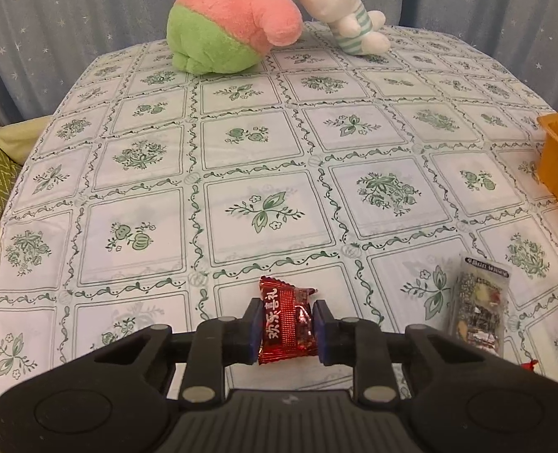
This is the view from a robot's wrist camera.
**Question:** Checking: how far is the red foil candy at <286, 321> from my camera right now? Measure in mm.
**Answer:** ~151 mm

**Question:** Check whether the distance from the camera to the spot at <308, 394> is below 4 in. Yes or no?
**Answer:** yes

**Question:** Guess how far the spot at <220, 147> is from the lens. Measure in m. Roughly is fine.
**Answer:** ~0.26 m

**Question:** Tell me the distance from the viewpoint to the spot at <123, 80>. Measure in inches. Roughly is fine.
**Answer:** ~14 in

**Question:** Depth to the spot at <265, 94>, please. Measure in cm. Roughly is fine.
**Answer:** ~32 cm

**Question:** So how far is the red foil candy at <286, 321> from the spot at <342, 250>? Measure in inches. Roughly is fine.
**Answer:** ~3 in

